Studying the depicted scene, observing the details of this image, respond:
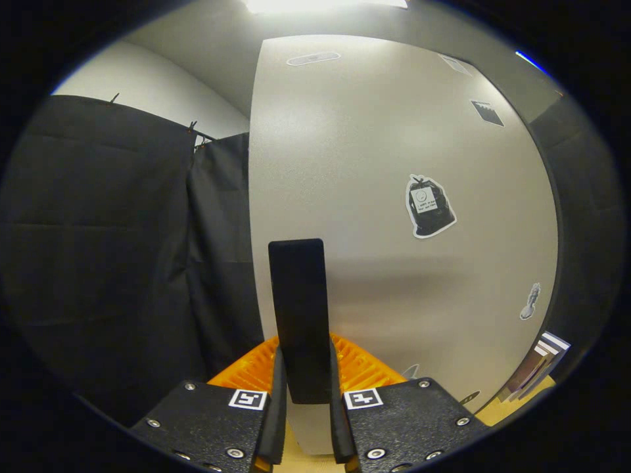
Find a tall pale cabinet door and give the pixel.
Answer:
[397, 197]

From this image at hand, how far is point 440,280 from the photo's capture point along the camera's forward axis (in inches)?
6.77

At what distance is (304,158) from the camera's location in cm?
18.9

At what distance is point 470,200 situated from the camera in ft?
0.565

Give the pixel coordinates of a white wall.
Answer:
[147, 85]

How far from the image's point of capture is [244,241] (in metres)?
0.463

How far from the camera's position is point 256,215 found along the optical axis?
0.182 m
